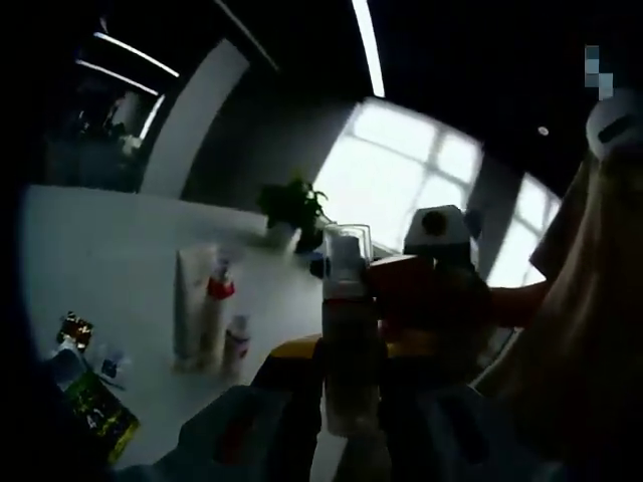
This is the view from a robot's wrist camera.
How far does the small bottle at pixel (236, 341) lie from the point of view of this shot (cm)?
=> 22.3 centimetres
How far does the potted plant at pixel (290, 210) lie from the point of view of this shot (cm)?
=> 97.5 centimetres
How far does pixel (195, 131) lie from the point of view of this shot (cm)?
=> 188.1 centimetres
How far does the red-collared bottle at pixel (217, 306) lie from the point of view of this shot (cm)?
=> 22.9 centimetres
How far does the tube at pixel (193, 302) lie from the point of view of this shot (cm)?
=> 18.8 centimetres
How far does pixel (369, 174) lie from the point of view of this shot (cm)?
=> 234.3 centimetres
